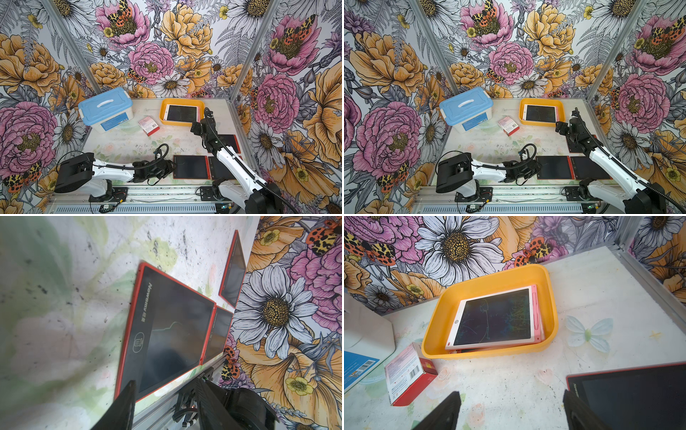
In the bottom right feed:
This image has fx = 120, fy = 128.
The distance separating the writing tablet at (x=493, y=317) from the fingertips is 28.7 cm.
